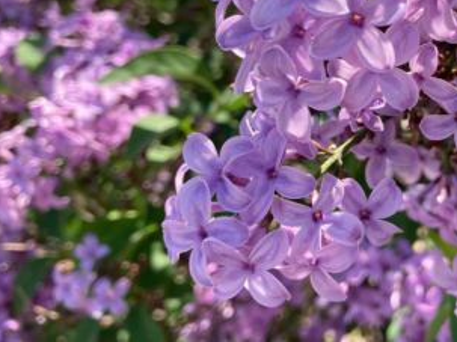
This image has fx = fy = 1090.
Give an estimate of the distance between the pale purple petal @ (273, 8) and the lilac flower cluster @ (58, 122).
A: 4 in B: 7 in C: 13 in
B
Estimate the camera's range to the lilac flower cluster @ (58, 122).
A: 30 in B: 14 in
B
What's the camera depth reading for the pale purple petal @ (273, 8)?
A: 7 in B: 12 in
A
